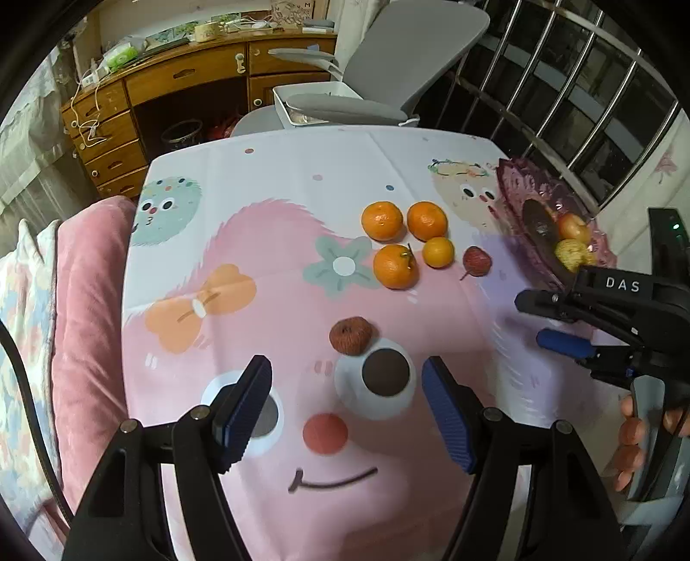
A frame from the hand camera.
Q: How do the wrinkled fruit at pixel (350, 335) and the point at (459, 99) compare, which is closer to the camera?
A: the wrinkled fruit at pixel (350, 335)
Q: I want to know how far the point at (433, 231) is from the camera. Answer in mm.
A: approximately 255 mm
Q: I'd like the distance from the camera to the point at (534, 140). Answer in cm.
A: approximately 43.9 cm
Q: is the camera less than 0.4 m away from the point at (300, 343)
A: yes
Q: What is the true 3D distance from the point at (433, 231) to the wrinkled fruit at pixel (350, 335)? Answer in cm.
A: approximately 14.2 cm
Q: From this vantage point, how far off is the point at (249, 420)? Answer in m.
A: approximately 0.083 m
